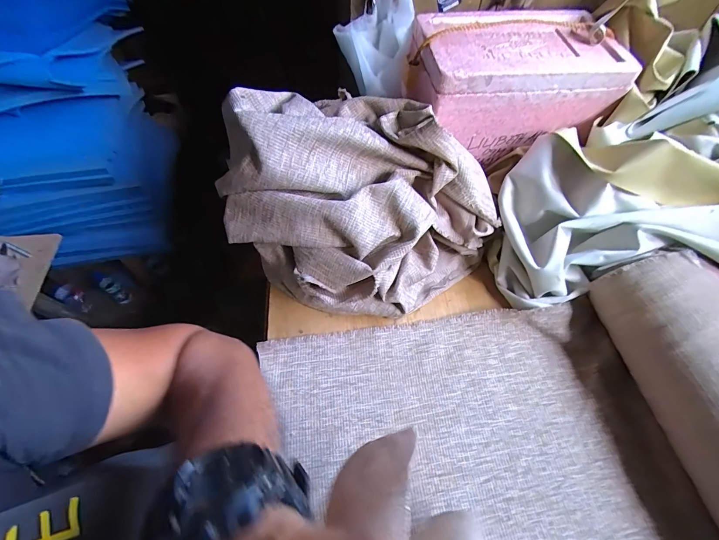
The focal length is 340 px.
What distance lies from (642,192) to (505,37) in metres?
0.423

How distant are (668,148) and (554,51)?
29.5cm

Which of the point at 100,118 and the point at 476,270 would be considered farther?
the point at 100,118

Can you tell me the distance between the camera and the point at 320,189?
60.0cm

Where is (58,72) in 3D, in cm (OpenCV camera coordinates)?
(-88.1, -57.7, 98.7)

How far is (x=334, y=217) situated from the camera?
0.563 metres

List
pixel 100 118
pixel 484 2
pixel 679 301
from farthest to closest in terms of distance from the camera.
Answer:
pixel 100 118
pixel 484 2
pixel 679 301

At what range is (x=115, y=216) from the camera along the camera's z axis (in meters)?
1.194

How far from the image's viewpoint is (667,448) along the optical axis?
569 millimetres

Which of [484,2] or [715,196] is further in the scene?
[484,2]

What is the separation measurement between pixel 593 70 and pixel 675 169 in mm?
237

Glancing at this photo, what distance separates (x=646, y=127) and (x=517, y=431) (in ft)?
2.343

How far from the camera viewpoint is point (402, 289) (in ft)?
2.154

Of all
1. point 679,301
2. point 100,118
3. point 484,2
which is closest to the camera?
point 679,301

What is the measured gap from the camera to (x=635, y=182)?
2.051 ft

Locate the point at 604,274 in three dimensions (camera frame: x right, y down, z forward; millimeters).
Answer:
(466, 8, 643)

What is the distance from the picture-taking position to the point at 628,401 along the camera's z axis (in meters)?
0.609

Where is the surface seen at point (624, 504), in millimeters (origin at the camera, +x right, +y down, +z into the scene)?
(429, 380, 547)

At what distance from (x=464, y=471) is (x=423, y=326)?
26.1 centimetres

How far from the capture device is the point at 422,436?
1.944 ft

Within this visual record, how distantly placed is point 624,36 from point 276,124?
747 millimetres

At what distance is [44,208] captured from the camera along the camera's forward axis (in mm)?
1105

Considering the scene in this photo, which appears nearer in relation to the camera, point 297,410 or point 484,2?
point 297,410
